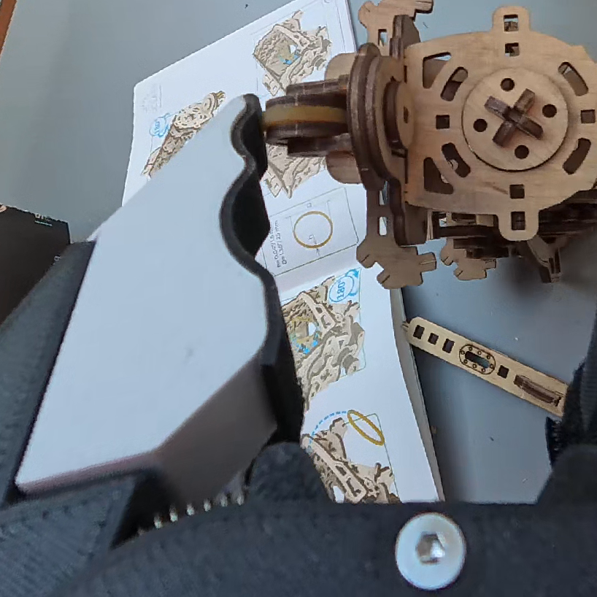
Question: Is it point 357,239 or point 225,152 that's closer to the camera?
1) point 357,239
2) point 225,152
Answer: 2

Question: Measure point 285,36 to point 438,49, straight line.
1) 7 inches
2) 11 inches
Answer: 1

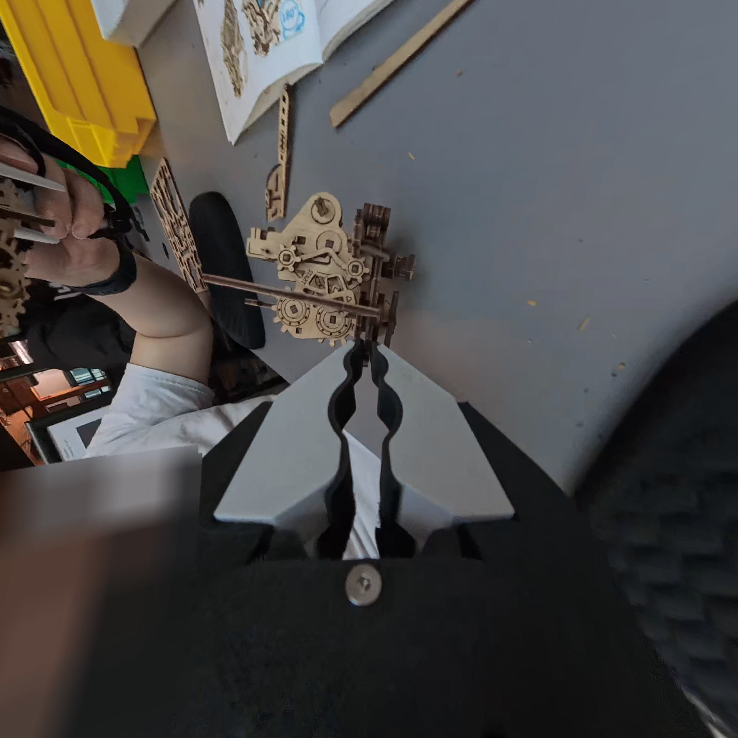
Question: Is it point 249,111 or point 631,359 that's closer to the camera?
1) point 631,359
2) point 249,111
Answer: 1

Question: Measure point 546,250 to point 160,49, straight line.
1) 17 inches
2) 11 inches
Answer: 1

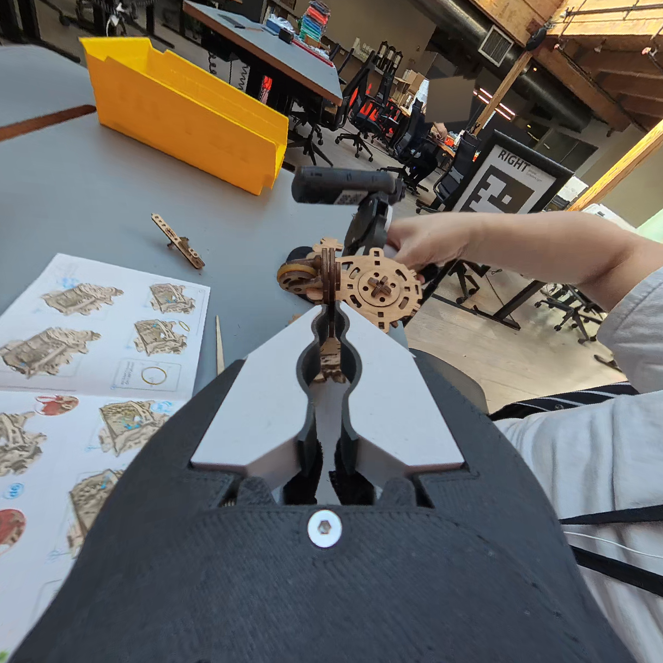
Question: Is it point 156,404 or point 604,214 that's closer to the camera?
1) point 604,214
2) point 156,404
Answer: 2

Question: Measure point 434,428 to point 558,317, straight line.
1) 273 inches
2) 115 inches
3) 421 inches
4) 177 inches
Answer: 4

